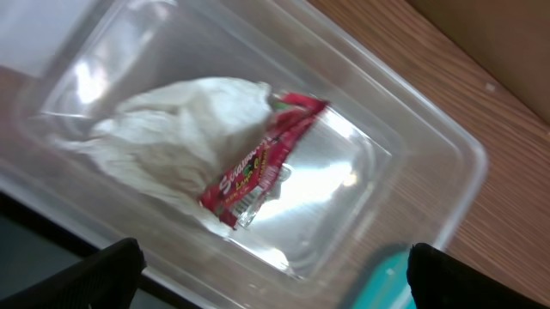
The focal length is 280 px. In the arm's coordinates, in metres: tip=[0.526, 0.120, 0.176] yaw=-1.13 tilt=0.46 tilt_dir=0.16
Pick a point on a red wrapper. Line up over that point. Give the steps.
Red wrapper: at (234, 197)
Going straight down, the gripper lands at: (251, 192)
Error right in the image ≈ -0.014 m
Error up in the image ≈ -0.003 m
Image right, in the arm's axes = (cos(yaw), sin(yaw)) = (cos(-1.13), sin(-1.13)) = (0.427, -0.904)
Image up, in the arm's axes = (-sin(yaw), cos(yaw)) = (0.904, 0.427)
Move = error right · image right + error up · image up = -0.014 · (0.427, -0.904) + (-0.003) · (0.904, 0.427) = (-0.009, 0.011) m
Goal = tip + move = (0.526, 0.120) + (-0.009, 0.011) = (0.517, 0.131) m
Length of the move = √((-0.009)² + 0.011²) = 0.014 m
Lined up to begin with (within 0.02 m)? 0.014 < 0.02, so yes
